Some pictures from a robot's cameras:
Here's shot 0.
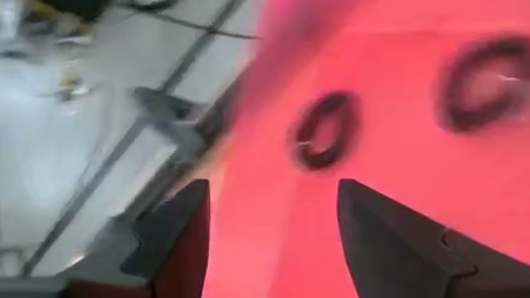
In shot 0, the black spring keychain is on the right.
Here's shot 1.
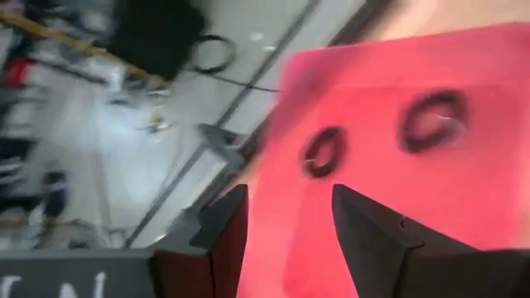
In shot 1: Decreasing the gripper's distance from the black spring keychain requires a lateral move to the right.
